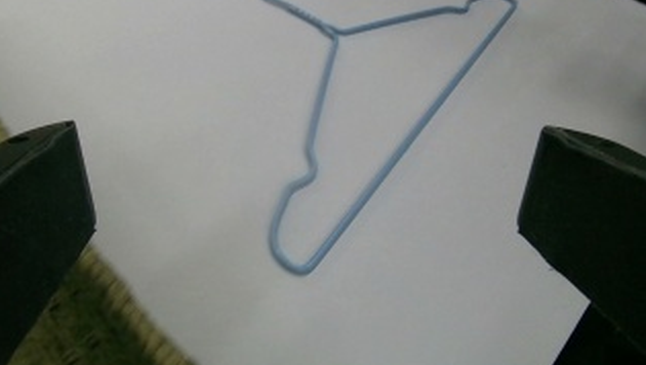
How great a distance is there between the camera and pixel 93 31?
31.8 centimetres

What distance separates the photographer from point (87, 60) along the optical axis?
0.982ft

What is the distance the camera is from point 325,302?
238 mm

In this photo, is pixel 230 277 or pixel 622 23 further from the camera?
pixel 622 23

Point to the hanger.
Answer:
[380, 103]

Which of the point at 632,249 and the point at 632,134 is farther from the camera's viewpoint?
the point at 632,134

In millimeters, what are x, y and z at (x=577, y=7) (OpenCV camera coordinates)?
(271, -188, 502)

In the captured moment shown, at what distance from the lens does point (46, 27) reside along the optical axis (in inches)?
12.19

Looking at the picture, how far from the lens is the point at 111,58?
307mm

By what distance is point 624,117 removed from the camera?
0.401 meters

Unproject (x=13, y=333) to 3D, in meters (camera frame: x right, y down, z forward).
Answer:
(-0.046, 0.023, 0.062)

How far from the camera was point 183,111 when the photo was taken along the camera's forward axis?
0.959 feet

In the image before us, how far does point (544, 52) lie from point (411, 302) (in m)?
0.308

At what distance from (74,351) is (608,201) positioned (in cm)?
20.7

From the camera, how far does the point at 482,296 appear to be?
0.866 feet

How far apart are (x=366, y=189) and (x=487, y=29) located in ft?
0.809

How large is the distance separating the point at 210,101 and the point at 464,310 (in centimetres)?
20.8

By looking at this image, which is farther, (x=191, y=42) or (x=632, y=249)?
(x=191, y=42)
